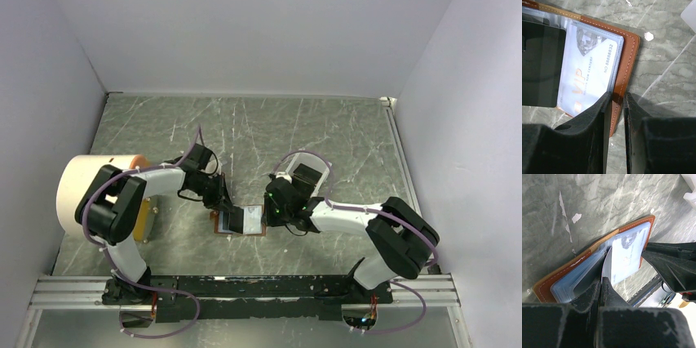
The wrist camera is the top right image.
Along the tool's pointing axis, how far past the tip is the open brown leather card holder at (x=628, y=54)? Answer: 17 millimeters or so.
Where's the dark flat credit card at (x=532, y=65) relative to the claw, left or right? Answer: Left, judging by the image.
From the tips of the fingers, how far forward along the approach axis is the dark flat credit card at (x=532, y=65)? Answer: Estimated 24 millimeters.
